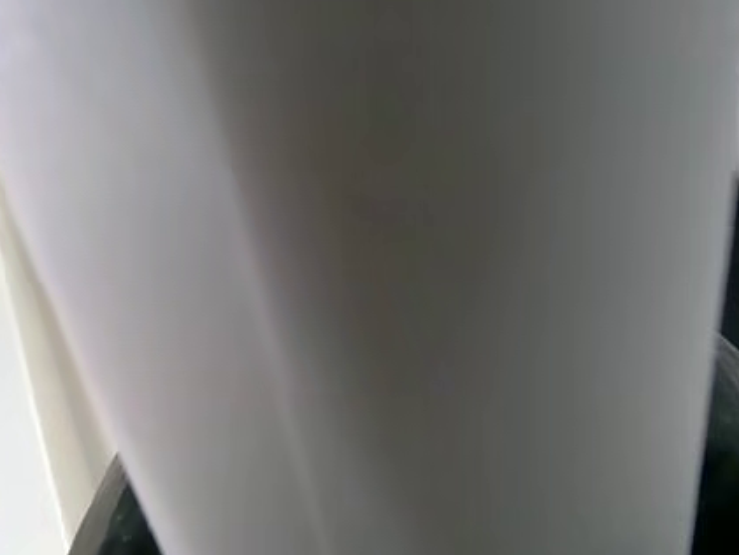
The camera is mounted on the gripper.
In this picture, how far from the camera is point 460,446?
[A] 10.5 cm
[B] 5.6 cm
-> B
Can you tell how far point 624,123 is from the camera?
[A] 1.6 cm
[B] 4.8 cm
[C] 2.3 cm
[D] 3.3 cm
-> B
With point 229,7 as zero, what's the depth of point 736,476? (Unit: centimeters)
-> 2.3 cm
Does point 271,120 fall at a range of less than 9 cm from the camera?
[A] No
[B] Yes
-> B
